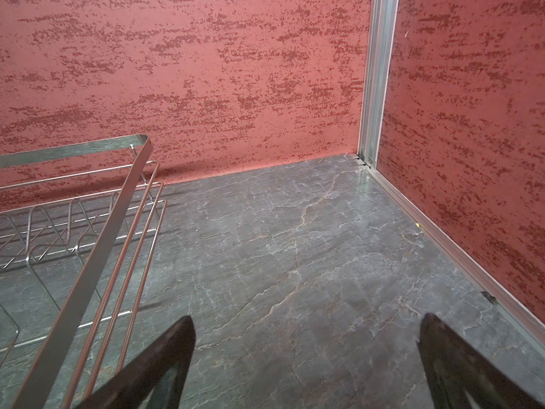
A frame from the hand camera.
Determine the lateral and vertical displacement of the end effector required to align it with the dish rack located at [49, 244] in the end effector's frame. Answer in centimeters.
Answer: 33.3 centimetres to the left and 10.0 centimetres down
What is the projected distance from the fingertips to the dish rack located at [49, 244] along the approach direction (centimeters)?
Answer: Approximately 18.8 centimetres
